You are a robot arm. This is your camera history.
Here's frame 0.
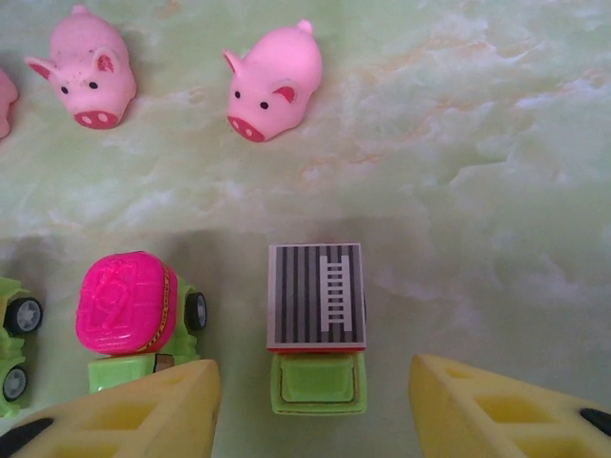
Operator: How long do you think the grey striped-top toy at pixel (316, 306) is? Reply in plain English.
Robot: Tip to tip, the grey striped-top toy at pixel (316, 306) measures about 5.0 cm.
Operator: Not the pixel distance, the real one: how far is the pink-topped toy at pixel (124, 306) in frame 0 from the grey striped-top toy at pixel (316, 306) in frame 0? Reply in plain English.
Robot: The pink-topped toy at pixel (124, 306) in frame 0 and the grey striped-top toy at pixel (316, 306) in frame 0 are 5.3 cm apart.
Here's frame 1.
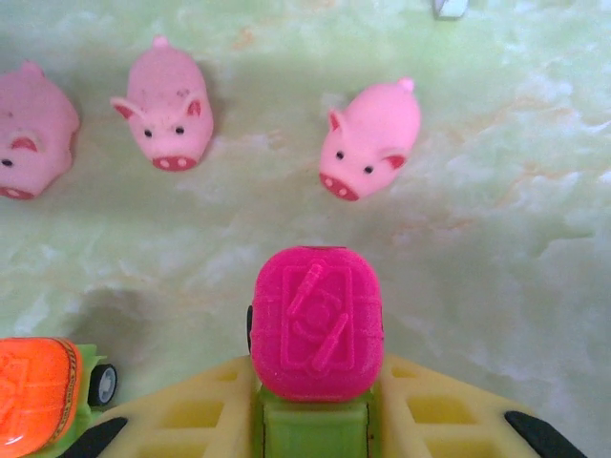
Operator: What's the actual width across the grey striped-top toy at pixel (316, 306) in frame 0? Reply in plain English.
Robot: Side to side, the width of the grey striped-top toy at pixel (316, 306) in frame 0 is about 2.5 cm.
